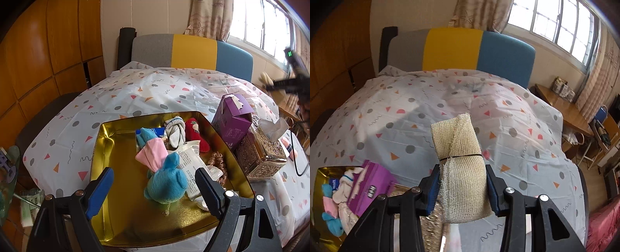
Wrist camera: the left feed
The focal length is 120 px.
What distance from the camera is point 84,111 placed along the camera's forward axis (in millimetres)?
436

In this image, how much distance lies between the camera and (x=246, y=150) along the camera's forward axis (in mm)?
212

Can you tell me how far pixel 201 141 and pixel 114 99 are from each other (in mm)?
386

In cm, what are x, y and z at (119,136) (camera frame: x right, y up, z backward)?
(-9.7, -0.4, -32.4)

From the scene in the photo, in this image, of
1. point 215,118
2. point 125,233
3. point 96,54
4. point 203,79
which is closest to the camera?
point 125,233

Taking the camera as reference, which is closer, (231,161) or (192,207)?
(192,207)

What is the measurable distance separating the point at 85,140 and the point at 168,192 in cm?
28.6

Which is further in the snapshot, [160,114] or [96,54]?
[96,54]

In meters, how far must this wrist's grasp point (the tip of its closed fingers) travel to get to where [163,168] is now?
0.059

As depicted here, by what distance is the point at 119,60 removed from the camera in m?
1.016

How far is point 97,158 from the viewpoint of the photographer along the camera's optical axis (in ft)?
0.764

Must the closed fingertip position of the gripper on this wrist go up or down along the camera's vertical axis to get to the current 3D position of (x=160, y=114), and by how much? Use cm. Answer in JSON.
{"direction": "up", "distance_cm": 9.1}

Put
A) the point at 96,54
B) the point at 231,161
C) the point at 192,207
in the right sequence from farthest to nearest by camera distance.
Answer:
the point at 96,54
the point at 231,161
the point at 192,207

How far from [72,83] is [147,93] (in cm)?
89.0

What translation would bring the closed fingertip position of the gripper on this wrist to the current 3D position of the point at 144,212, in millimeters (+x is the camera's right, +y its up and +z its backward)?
(-16, -104, -54)

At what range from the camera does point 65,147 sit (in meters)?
0.298

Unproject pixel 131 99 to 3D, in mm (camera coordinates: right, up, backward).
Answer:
(-94, 153, -480)

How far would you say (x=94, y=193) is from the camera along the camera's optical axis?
2.68 inches

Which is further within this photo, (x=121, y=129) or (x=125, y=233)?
(x=121, y=129)

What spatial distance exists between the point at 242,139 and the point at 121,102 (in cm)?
44.6

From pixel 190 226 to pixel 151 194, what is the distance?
3.83 inches

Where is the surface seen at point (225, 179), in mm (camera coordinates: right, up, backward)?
(155, -96, -212)

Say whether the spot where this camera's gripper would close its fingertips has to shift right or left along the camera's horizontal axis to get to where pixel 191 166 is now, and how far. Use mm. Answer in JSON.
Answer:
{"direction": "right", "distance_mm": 71}

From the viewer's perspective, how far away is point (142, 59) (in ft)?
2.978

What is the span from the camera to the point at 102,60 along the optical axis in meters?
1.173

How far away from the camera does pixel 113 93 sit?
508mm

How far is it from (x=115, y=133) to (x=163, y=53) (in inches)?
34.83
